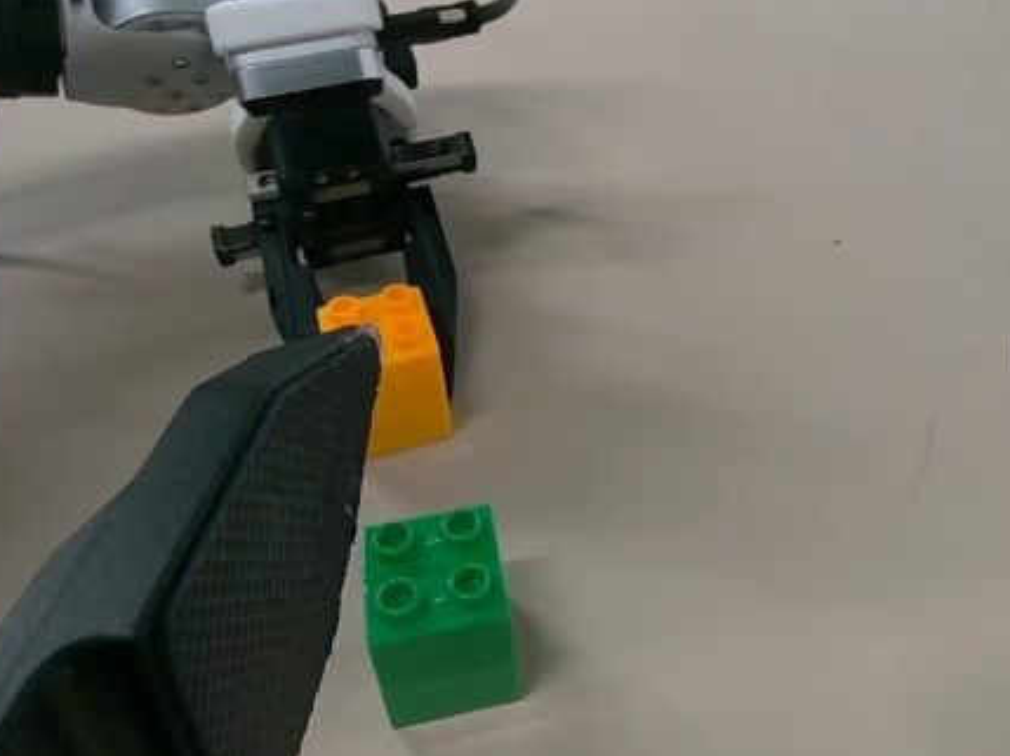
Question: Tell me the distance from the viewpoint to the green cube @ 443,648. Use m.
Answer: 0.202

Question: Looking at the green cube @ 443,648, how wide is it? Use m.
Answer: 0.031

Question: How long does the green cube @ 443,648 measure from end to end? Use m.
Answer: 0.045

